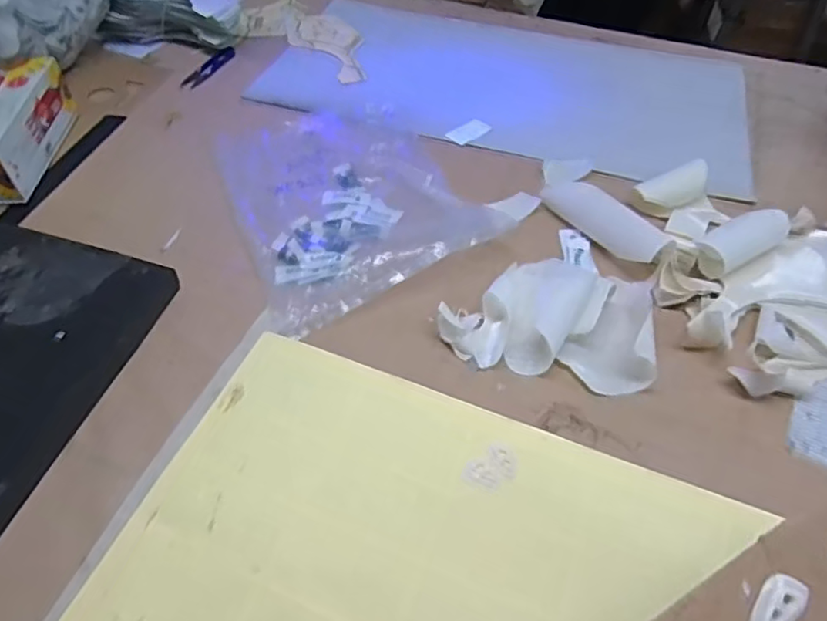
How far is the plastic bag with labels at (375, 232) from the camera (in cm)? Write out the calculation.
Edges: (286, 335), (535, 205)
True size parallel to the image plane ~ 27.8 cm
Size in the image = sqrt((535 - 286)**2 + (335 - 205)**2) = 281 px
Focal length ~ 610 px
Distance = focal length * true size / size in the image = 610 * 27.8 / 281 = 60.3 cm
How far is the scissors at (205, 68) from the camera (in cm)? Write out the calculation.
Edges: (183, 87), (232, 46)
True size parallel to the image plane ~ 8.3 cm
Size in the image = sqrt((232 - 183)**2 + (87 - 46)**2) = 64 px
Distance = focal length * true size / size in the image = 610 * 8.3 / 64 = 79.1 cm
